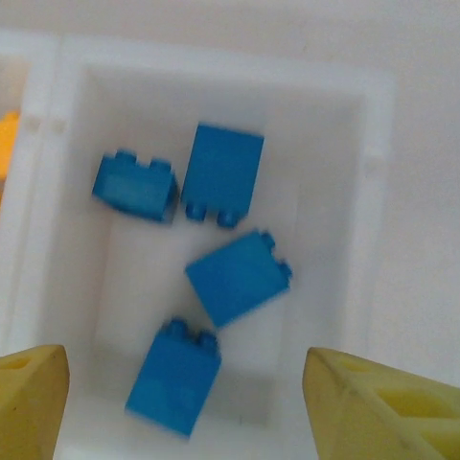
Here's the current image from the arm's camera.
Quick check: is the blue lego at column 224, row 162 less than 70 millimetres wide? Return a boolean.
true
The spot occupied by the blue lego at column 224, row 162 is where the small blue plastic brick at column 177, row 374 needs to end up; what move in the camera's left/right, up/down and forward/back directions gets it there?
right 21 millimetres, up 95 millimetres, forward 6 millimetres
